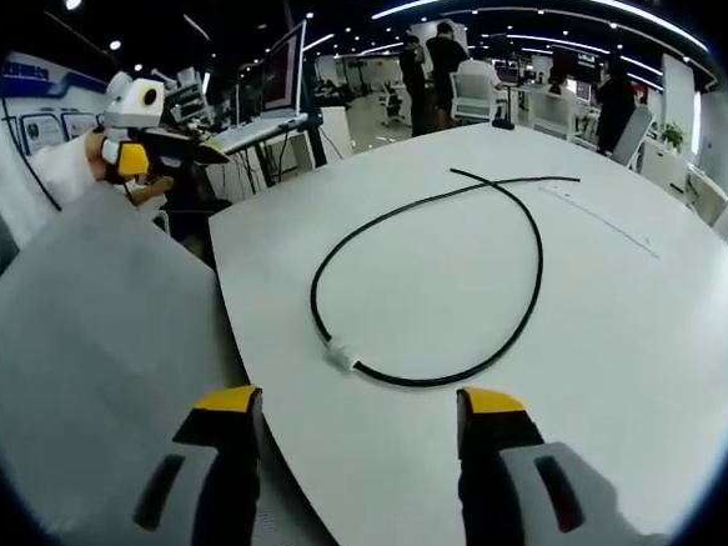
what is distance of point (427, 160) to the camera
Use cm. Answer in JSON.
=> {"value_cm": 56.8}
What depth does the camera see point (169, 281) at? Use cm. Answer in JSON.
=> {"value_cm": 26.1}
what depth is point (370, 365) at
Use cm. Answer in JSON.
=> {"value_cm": 22.0}
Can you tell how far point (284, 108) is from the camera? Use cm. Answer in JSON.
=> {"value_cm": 53.3}
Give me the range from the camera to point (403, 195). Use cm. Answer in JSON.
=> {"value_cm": 44.4}
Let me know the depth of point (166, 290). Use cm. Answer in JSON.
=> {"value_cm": 24.9}
